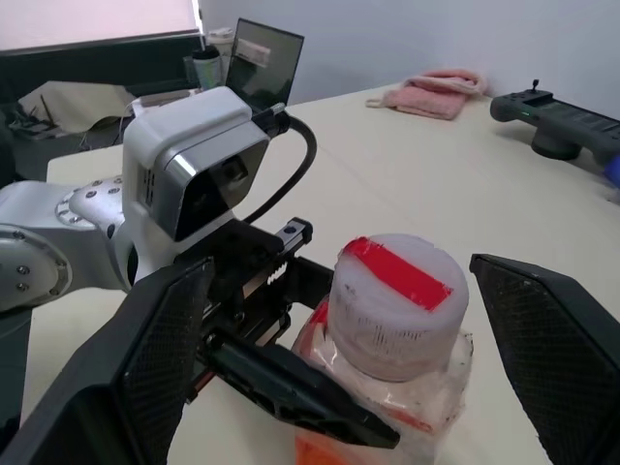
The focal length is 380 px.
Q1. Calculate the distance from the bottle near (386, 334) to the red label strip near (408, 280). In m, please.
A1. About 0.016 m.

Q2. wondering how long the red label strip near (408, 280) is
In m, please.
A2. Around 0.031 m long.

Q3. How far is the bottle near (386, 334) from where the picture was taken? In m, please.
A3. 0.100 m from the camera.

